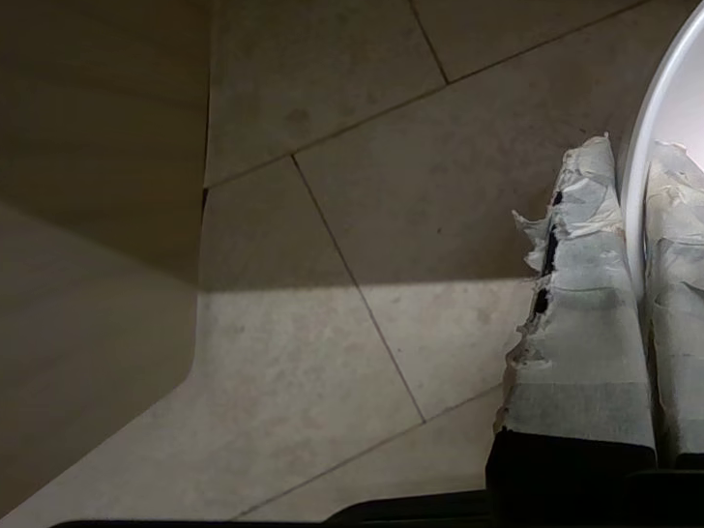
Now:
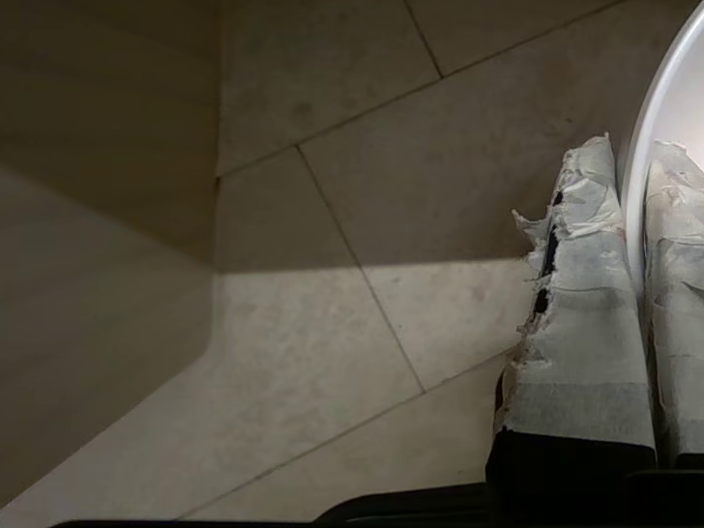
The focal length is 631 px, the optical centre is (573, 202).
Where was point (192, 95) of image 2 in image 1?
[177, 99]
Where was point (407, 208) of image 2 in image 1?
[409, 223]
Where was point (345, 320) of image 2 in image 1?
[341, 343]
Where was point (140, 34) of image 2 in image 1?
[116, 30]
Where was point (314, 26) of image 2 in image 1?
[312, 28]
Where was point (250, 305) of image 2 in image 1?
[238, 326]
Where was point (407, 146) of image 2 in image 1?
[410, 157]
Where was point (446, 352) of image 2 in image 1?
[448, 378]
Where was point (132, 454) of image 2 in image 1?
[107, 489]
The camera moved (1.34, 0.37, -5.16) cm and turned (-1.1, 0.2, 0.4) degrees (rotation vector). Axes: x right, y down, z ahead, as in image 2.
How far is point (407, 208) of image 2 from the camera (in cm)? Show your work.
Match in image 1: (409, 223)
Lens distortion: small
Without the rotation = (409, 223) rotated by (1.1, -0.2, -0.4) degrees = (407, 212)
Shift in y = 212 - 208 = 4 px, too small to triangulate
Depth by eye ≈ 75.2 cm
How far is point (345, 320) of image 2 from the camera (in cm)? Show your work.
Match in image 1: (341, 343)
Lens distortion: small
Without the rotation = (341, 343) rotated by (1.1, -0.2, -0.4) degrees = (340, 332)
Shift in y = 332 - 320 = 12 px
Pixels from centre = 332 - 202 = 130 px
Depth = (focal length · move down - pixels from centre · move ahead) / shift = (631 · 0.37 - 130 · (-5.16)) / 12 = (233.47 - (-670.8)) / 12 = 904.27 / 12 = 75.4 cm
